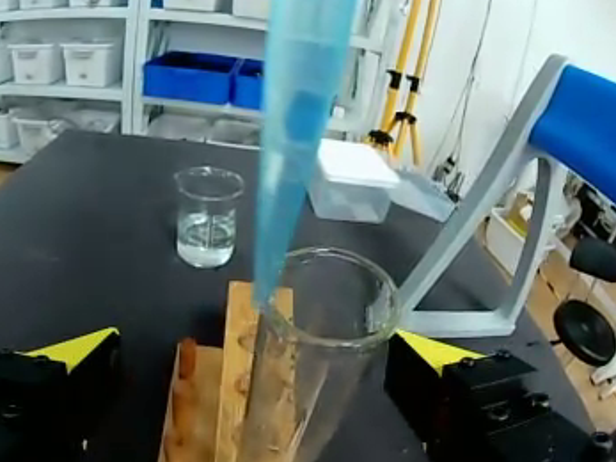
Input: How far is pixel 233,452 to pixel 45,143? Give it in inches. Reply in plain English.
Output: The distance of pixel 233,452 from pixel 45,143 is about 81.6 inches.
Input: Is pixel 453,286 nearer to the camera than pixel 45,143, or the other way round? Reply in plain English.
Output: Between pixel 453,286 and pixel 45,143, the nearer to the camera turns out to be pixel 453,286.
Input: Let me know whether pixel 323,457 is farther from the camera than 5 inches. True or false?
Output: True
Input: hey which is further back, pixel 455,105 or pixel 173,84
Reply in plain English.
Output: In this photo, of pixel 455,105 and pixel 173,84, the more distant one is pixel 455,105.
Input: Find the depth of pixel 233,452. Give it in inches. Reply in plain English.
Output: Seen from the camera, pixel 233,452 lies at a depth of 5.4 inches.
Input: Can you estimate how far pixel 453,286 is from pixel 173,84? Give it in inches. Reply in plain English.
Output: Between pixel 173,84 and pixel 453,286, the distance is 60.4 inches.
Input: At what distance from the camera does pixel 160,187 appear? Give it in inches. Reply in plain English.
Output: Along the camera's viewing axis, pixel 160,187 is 18.5 inches out.
